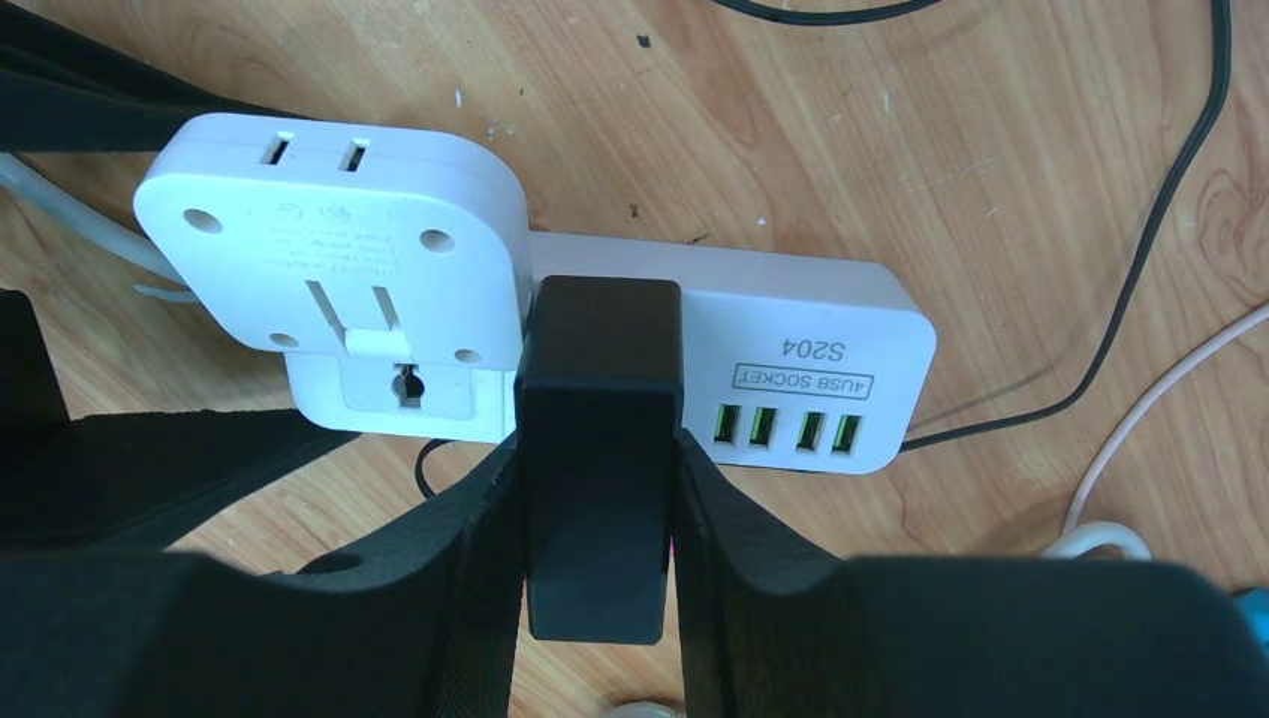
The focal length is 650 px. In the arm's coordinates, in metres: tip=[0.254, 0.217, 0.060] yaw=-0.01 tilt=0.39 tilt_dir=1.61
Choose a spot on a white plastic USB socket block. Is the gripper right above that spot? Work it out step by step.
White plastic USB socket block: at (358, 255)
Spot straight below the gripper: (603, 439)
Error right in the picture ≈ -0.041 m
Error up in the picture ≈ 0.050 m
Picture right, in the arm's axes = (cos(yaw), sin(yaw)) = (cos(-0.01), sin(-0.01)) = (1.000, -0.010)
Picture up, in the arm's axes = (-sin(yaw), cos(yaw)) = (0.010, 1.000)
Move = error right × picture right + error up × picture up = -0.041 × (1.000, -0.010) + 0.050 × (0.010, 1.000) = (-0.041, 0.050) m
Goal = tip + move = (0.254, 0.217) + (-0.041, 0.050) = (0.213, 0.267) m
Distance to move = √((-0.041)² + 0.050²) = 0.065 m
Lined up (within 0.02 m)? 0.065 ≥ 0.02, so no
